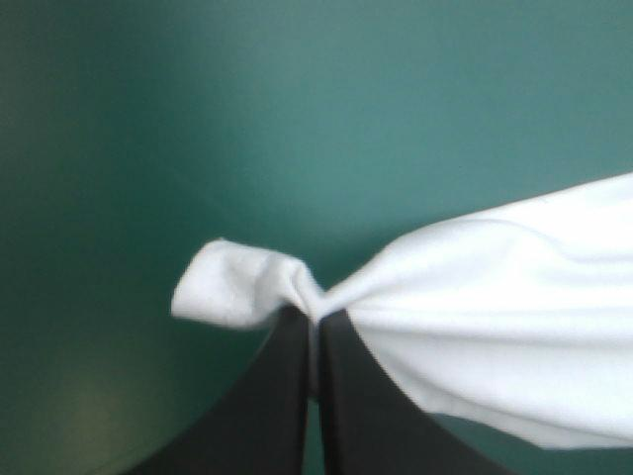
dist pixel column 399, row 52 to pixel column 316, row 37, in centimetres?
My estimate is 4.3 centimetres.
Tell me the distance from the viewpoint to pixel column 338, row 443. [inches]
Its depth is about 2.6 inches.
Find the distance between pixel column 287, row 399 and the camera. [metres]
Looks like 0.077 metres.
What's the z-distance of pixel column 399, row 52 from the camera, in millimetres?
251 millimetres from the camera.
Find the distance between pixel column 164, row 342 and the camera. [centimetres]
Pixel column 164, row 342 sits about 24.5 centimetres away.
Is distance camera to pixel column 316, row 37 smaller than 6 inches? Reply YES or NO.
NO
